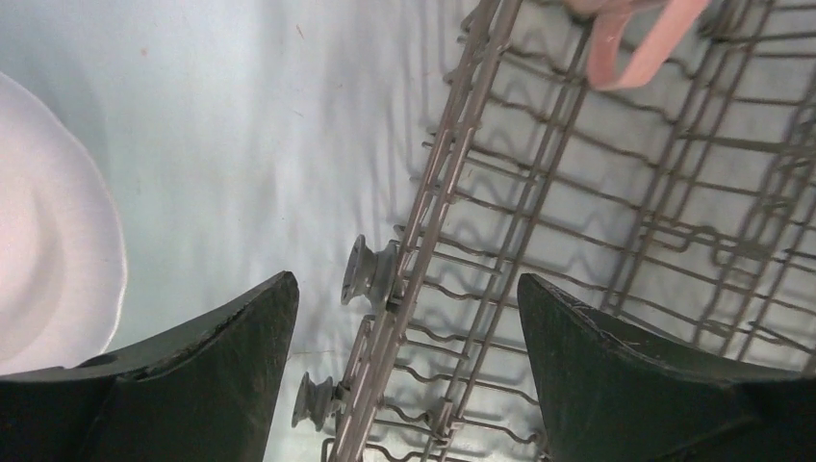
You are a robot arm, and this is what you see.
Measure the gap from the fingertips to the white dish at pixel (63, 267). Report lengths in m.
0.16 meters
